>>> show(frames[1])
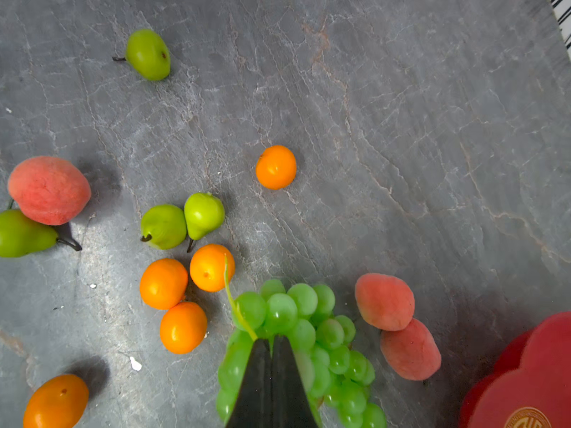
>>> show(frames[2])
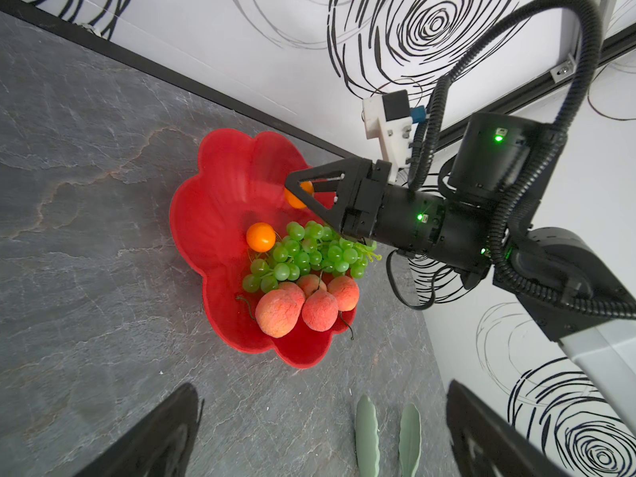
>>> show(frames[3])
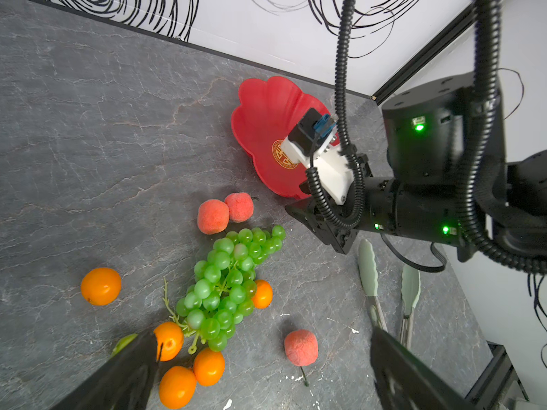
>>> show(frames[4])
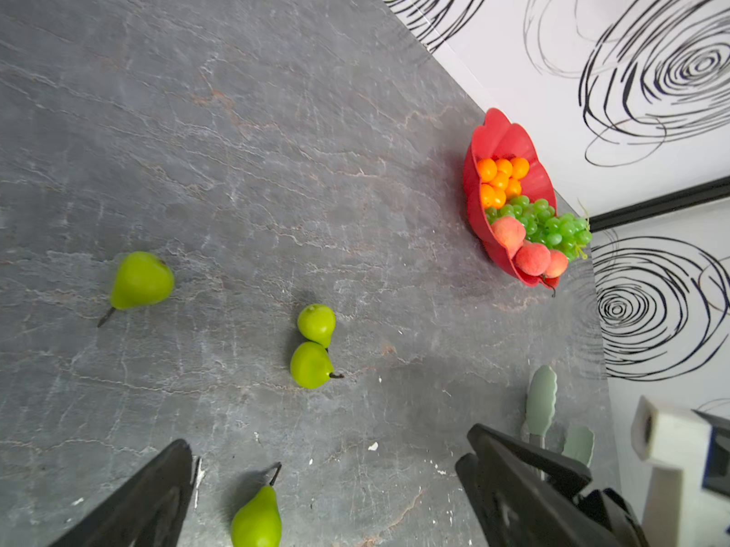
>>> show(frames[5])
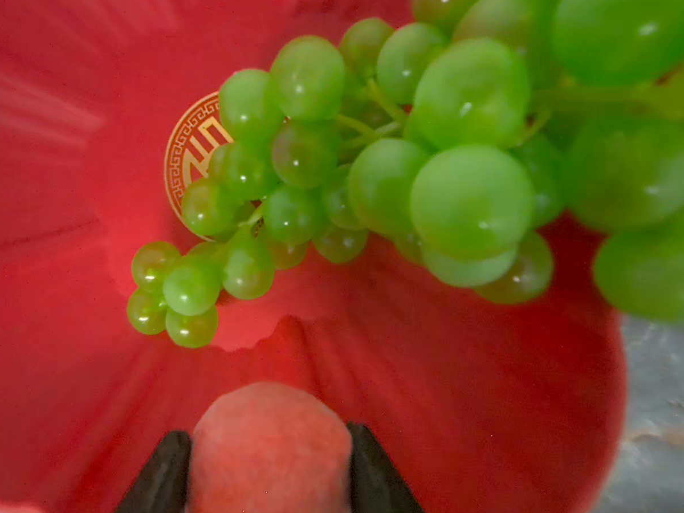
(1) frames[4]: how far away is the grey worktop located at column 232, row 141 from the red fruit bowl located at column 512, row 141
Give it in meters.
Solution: 0.446
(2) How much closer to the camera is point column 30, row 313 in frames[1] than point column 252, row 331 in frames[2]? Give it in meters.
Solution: 0.092
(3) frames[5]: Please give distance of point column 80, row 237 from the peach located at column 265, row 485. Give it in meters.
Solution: 0.127
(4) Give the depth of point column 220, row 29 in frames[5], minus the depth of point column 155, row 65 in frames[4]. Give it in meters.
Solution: -0.068
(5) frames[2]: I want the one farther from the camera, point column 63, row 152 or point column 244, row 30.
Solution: point column 244, row 30
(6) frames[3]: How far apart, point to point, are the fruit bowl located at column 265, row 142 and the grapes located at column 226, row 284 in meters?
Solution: 0.259
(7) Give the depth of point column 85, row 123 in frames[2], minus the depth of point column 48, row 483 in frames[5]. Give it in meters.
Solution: 0.124
